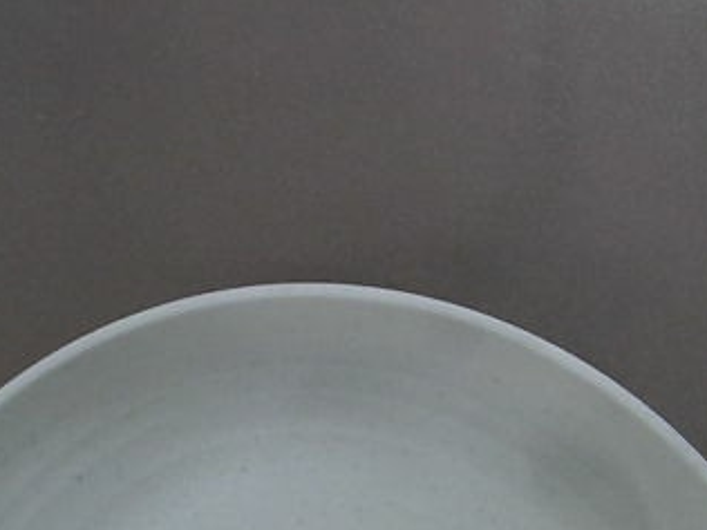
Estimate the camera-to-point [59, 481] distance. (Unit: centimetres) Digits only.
20.7
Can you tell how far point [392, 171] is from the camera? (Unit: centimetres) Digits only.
23.5
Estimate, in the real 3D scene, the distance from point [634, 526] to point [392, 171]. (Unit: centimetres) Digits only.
9.1
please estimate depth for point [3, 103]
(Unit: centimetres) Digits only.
24.1
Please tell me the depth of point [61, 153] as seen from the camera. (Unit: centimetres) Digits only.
23.8
